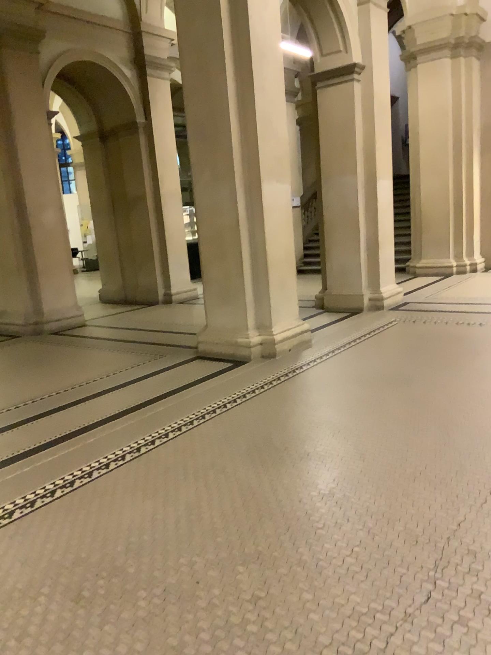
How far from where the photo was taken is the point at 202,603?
202 centimetres

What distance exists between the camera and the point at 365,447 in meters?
3.22

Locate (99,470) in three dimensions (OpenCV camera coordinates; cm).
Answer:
(-86, 89, 323)

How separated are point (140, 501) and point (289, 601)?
109 centimetres

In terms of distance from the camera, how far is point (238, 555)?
2291mm

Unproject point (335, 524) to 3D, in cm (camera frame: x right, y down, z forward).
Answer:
(41, 92, 245)

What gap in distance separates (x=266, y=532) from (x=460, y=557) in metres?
0.81

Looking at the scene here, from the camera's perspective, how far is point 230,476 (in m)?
3.02

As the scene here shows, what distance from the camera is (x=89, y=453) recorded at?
3.50m

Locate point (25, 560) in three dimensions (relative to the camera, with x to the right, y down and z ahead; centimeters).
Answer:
(-96, 105, 238)

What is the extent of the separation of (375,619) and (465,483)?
1.08 meters

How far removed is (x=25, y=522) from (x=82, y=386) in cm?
234

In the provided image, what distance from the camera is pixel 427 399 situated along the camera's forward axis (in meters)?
3.94

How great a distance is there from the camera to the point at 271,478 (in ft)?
9.66

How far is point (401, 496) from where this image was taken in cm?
264

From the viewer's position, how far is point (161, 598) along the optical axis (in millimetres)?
2066
